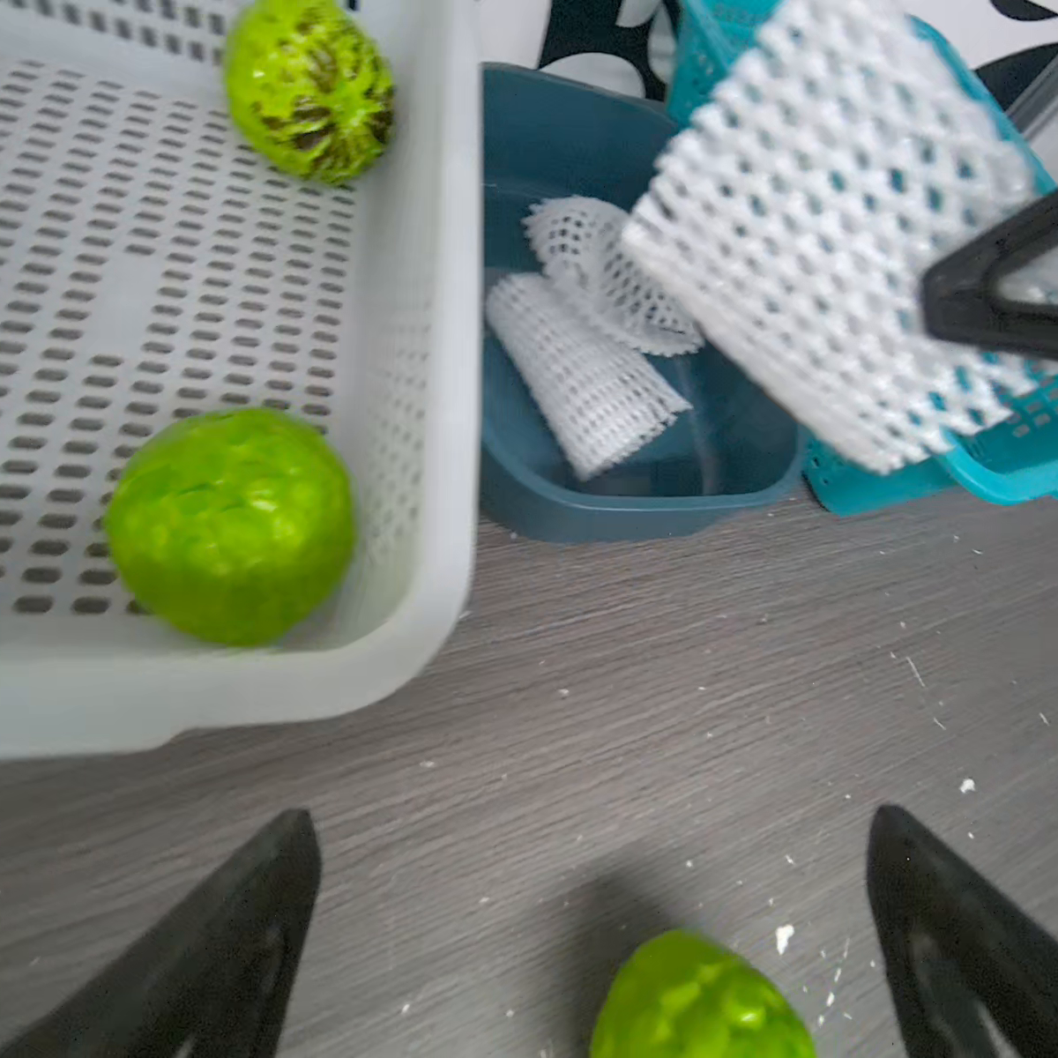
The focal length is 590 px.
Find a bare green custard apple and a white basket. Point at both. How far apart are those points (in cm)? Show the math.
Bare green custard apple: pixel (309, 82), depth: about 26.0 cm
White basket: pixel (21, 266), depth: about 24.5 cm
Difference across the image: about 14.0 cm
Depth difference = 26.0 - 24.5 = 1.5 cm
Distance = sqrt(difference across the image^2 + depth difference^2) = sqrt(14.0^2 + 1.5^2) = 14.1 cm
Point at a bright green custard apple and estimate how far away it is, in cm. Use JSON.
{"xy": [233, 497], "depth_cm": 17.2}
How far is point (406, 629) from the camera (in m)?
0.142
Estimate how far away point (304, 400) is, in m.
0.265
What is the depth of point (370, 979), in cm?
19.5
